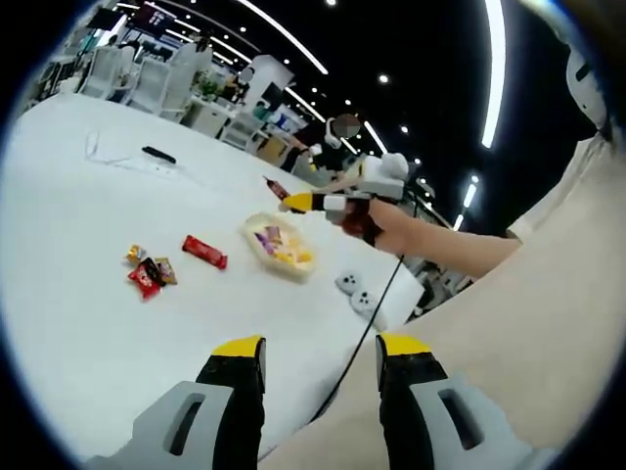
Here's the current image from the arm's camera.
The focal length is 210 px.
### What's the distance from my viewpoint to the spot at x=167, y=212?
32 cm.

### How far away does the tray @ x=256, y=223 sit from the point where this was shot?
51 cm.

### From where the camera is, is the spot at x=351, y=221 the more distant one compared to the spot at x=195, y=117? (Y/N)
N.

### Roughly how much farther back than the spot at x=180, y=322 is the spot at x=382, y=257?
110 cm.

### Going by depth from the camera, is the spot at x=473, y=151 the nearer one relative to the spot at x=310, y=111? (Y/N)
Y.

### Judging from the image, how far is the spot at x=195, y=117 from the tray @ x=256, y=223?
262 cm.

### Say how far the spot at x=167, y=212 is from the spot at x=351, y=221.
35 cm.

